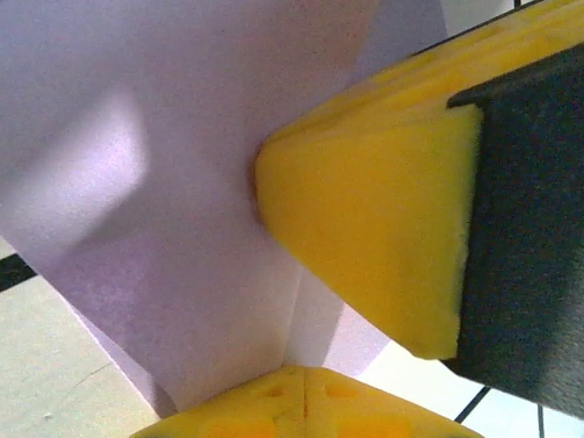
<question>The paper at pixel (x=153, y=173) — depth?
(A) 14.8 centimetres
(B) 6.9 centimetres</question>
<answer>B</answer>
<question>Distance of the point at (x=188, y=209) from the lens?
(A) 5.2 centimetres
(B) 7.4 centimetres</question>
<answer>B</answer>
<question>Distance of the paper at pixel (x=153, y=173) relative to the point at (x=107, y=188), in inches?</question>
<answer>0.3 inches</answer>
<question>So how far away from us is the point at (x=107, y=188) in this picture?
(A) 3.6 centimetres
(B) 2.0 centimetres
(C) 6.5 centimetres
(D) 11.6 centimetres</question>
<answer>C</answer>
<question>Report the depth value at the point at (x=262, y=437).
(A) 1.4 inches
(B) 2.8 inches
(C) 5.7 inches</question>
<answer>B</answer>
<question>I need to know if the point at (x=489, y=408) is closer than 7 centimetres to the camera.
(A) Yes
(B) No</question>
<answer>B</answer>
